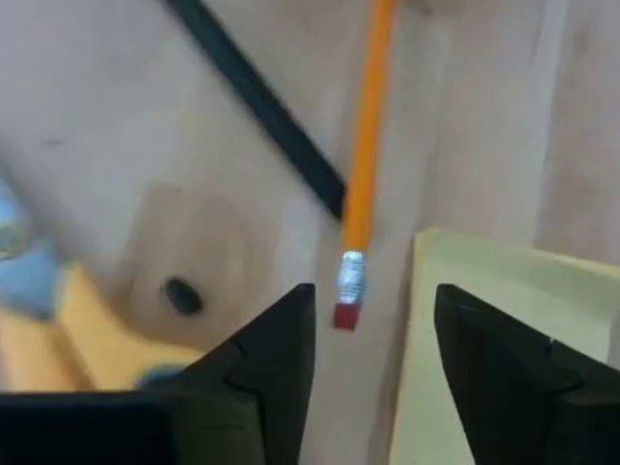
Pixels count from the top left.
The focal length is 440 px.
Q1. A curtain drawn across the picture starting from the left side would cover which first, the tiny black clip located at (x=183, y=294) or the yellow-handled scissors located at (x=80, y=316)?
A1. the yellow-handled scissors

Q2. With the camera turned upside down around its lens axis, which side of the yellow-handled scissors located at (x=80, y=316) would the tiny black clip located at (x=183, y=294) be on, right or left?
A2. left

